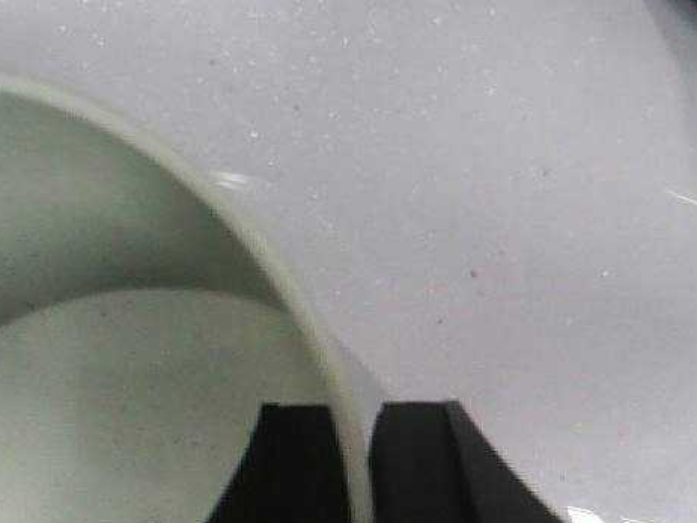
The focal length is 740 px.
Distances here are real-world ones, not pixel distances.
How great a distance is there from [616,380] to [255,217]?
0.086m

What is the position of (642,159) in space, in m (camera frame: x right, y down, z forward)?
(0.062, -0.022, 0.158)

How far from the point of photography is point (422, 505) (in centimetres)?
8.9

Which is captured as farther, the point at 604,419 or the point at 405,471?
the point at 604,419

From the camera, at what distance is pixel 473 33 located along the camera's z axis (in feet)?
0.532

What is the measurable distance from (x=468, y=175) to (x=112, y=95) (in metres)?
0.084

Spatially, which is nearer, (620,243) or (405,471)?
(405,471)

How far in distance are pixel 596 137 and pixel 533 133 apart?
1.3cm

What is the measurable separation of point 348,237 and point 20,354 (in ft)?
0.250

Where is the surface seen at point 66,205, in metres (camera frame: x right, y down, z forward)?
(-0.055, -0.011, 0.146)

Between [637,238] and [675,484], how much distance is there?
52 mm

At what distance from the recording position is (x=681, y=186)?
6.17 inches

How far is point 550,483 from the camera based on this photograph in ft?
0.521

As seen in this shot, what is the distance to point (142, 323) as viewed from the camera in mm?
162

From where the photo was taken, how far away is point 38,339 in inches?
6.43

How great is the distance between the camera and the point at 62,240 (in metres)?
0.152

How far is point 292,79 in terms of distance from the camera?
16.7 cm

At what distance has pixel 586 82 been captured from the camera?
15.9cm

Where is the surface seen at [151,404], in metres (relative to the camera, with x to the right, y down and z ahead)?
(-0.043, 0.031, 0.162)

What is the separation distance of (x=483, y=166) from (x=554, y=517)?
0.092m
